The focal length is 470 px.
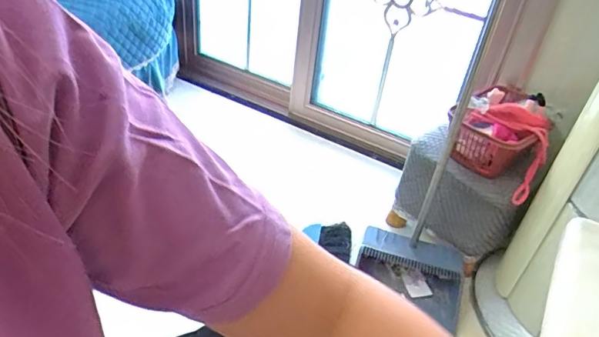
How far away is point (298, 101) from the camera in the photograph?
5.428 ft

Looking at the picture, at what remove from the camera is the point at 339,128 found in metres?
1.659

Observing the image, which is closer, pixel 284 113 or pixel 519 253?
pixel 519 253

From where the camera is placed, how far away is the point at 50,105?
15.9cm

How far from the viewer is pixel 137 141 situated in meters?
0.184

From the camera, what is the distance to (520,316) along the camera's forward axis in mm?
1086

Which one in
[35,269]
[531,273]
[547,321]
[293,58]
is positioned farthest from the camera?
[293,58]

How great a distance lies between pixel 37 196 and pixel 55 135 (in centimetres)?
2.4

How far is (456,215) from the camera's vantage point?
115.4 cm

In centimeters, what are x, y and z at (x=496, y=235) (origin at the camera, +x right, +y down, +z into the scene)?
(46.9, 16.1, 111.2)

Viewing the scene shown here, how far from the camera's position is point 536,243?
1.046m

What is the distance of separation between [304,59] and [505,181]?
0.705m

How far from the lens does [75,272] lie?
0.633ft

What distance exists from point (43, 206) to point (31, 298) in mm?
44

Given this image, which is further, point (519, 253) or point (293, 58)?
point (293, 58)

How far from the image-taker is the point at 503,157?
1077 millimetres

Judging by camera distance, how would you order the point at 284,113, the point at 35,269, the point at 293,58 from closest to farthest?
the point at 35,269, the point at 293,58, the point at 284,113

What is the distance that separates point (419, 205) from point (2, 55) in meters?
1.157

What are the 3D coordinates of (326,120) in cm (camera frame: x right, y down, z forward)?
(9.6, -16.9, 164.0)

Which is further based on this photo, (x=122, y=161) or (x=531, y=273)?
(x=531, y=273)

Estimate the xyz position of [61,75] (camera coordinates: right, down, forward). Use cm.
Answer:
(-8.2, -3.2, 16.2)

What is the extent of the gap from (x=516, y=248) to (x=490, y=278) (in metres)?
0.103

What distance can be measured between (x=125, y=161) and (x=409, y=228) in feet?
3.939
